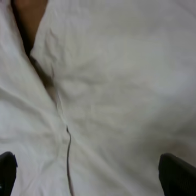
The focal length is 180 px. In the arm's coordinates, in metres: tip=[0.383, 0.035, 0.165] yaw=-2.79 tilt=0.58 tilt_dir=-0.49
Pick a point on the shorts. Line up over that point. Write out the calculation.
Shorts: pixel (121, 87)
Spot straight below the gripper: (135, 120)
Offset right in the picture ≈ -0.020 m
Offset up in the picture ≈ 0.049 m
Picture right, in the arm's axes = (cos(yaw), sin(yaw)) = (cos(-2.79), sin(-2.79)) = (-0.939, -0.344)
Picture up, in the arm's axes = (-sin(yaw), cos(yaw)) = (0.344, -0.939)
Move = offset right × picture right + offset up × picture up = -0.020 × (-0.939, -0.344) + 0.049 × (0.344, -0.939) = (0.036, -0.039) m
Goal = tip + move = (0.383, 0.035) + (0.036, -0.039) = (0.419, -0.004) m
Distance to move = √(0.036² + (-0.039)²) = 0.053 m
Lined up before the move (within 0.02 m)? 0.053 ≥ 0.02, so no
